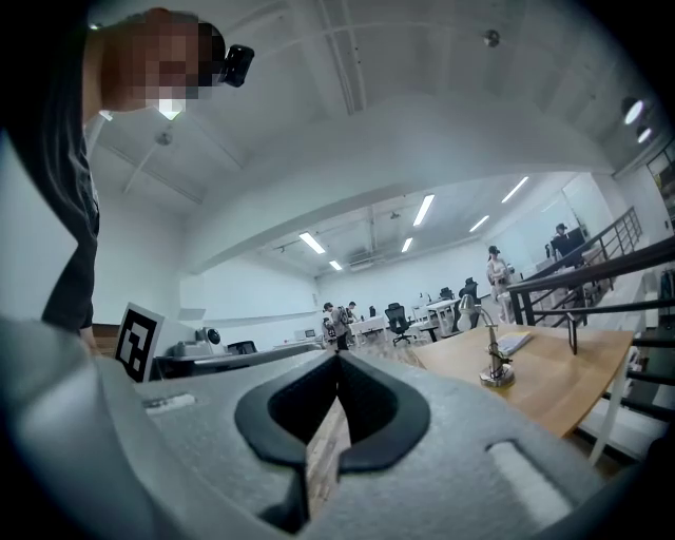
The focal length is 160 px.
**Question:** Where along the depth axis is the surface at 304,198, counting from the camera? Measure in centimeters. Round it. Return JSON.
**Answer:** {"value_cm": 137}

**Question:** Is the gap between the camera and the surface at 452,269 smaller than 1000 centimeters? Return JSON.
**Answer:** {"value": true}

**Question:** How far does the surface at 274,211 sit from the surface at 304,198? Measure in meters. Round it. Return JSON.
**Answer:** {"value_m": 0.32}

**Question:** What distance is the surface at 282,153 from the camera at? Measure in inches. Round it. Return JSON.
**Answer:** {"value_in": 61}

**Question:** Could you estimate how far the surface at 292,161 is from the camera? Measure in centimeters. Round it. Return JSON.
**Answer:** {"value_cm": 148}

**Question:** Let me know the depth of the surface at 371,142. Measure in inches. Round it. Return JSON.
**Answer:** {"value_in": 52}

